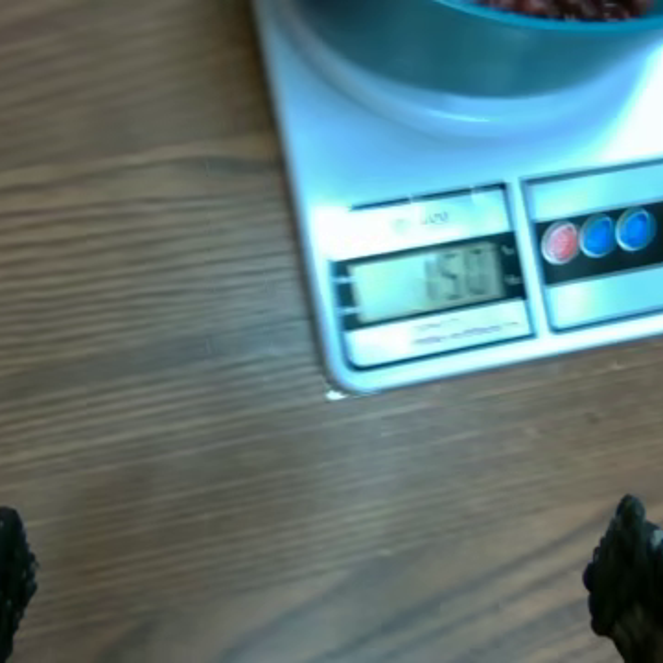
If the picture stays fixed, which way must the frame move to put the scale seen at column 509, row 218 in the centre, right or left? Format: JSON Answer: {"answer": "right"}
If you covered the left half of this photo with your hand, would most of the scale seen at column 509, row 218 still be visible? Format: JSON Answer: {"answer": "yes"}
